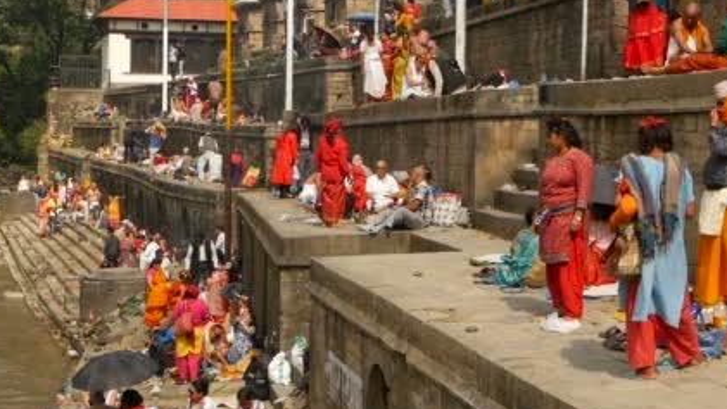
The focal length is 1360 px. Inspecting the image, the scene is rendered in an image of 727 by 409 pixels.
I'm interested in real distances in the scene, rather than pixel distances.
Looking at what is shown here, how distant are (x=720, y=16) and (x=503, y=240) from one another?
11.0ft

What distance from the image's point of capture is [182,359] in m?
16.4

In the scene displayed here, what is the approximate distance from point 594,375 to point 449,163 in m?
8.90

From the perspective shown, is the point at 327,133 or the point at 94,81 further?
the point at 94,81

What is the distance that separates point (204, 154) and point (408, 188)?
15.6 metres

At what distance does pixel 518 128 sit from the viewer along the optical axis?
50.6 ft

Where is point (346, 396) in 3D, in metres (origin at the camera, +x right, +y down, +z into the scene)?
(-0.14, 1.58, 11.24)

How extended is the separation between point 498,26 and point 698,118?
1141cm

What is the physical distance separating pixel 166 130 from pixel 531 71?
2257cm

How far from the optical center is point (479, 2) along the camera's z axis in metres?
24.4

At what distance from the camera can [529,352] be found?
836 cm

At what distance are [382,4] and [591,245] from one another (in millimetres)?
25420

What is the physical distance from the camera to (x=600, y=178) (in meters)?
10.8

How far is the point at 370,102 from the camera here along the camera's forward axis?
73.6ft

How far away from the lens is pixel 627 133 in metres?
11.6

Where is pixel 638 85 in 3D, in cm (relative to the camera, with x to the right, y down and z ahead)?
(229, -99, 1128)

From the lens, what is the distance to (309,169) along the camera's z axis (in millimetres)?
23660

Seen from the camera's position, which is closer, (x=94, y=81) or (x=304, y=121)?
(x=304, y=121)

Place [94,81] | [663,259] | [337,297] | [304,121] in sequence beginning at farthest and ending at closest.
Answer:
[94,81]
[304,121]
[337,297]
[663,259]

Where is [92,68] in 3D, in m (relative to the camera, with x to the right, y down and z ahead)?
(-12.52, -6.31, 62.96)

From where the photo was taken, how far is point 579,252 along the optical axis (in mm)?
9041

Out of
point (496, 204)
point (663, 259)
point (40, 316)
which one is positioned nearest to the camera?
point (663, 259)

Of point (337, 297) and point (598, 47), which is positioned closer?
point (337, 297)
